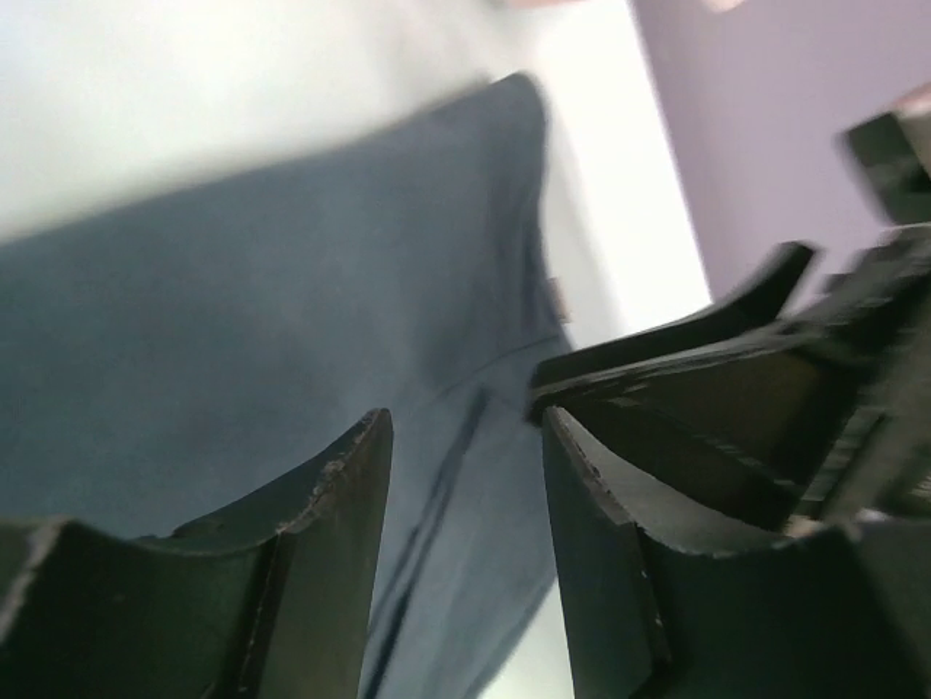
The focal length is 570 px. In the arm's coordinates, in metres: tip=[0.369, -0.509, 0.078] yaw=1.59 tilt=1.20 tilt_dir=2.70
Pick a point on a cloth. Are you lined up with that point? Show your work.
Cloth: at (198, 334)
Going straight down, the gripper lands at: (331, 414)
Offset right in the image ≈ -0.044 m
Offset up in the image ≈ 0.023 m
Image right, in the arm's axes = (cos(yaw), sin(yaw)) = (cos(1.59), sin(1.59)) = (-0.019, 1.000)
Image up, in the arm's axes = (-sin(yaw), cos(yaw)) = (-1.000, -0.019)
Move = offset right × image right + offset up × image up = -0.044 × (-0.019, 1.000) + 0.023 × (-1.000, -0.019) = (-0.022, -0.044) m
Target = tip + move = (0.369, -0.509) + (-0.022, -0.044) = (0.347, -0.553) m
Distance to move = √((-0.022)² + (-0.044)²) = 0.049 m
Lined up (within 0.02 m)? 0.049 ≥ 0.02, so no
